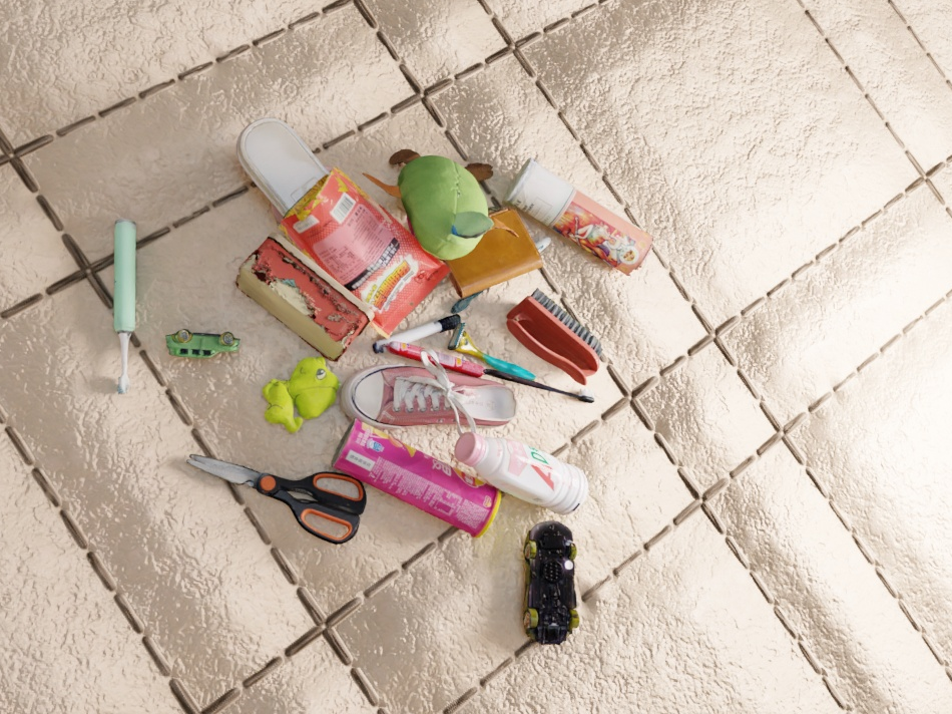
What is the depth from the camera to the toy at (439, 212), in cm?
122.3
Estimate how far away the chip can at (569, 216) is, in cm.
132.0
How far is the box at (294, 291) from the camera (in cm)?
116.8
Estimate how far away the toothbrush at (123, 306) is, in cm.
114.0
